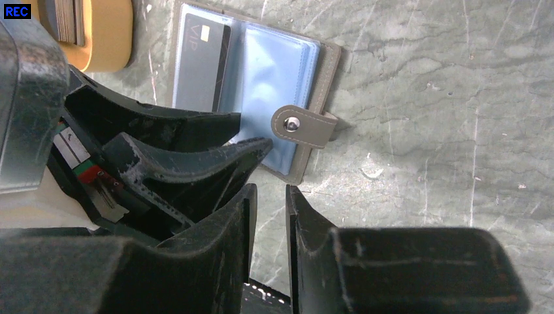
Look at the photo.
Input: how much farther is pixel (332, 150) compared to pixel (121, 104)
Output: 5.3 centimeters
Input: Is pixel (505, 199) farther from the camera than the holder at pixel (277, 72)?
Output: Nope
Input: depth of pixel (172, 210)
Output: 13.0 centimeters
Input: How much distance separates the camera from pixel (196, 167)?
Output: 13.8 centimeters
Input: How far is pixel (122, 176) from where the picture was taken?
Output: 10.2 centimeters
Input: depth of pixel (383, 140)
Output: 17.1 centimeters
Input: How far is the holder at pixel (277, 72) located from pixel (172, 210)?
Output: 11.2 centimeters
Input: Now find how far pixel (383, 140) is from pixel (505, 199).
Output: 6.8 centimeters
